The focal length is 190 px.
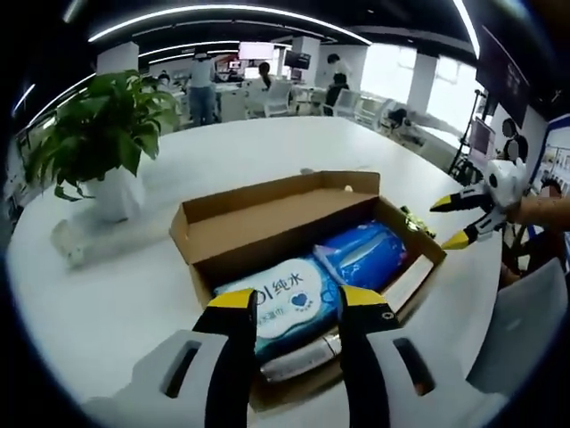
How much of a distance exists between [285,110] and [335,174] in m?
2.73

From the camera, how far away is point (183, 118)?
2638 millimetres

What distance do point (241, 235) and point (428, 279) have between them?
0.25 meters

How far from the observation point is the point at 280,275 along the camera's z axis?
0.642 feet

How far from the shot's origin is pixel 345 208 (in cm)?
25.6

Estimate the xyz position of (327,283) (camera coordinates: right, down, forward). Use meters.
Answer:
(0.040, 0.089, 0.204)

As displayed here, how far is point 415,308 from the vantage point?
0.725 feet

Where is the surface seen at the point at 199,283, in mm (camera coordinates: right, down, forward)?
(-90, 75, 156)

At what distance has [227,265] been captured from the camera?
190 millimetres

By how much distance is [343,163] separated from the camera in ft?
1.86

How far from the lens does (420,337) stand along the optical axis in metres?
0.18

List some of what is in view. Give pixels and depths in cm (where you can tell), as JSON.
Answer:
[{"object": "potted plant", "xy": [98, 143]}, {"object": "blue wipes pack", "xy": [366, 254], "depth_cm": 22.9}, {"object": "white wipes pack", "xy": [281, 298], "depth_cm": 17.5}]

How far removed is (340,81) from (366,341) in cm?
343.1

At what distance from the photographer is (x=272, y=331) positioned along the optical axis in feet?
0.49

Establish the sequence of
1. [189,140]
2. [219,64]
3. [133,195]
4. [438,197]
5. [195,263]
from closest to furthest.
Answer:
1. [195,263]
2. [133,195]
3. [438,197]
4. [189,140]
5. [219,64]

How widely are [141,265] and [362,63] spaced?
6411 millimetres

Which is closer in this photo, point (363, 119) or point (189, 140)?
point (189, 140)

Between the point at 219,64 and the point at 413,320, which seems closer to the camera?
the point at 413,320
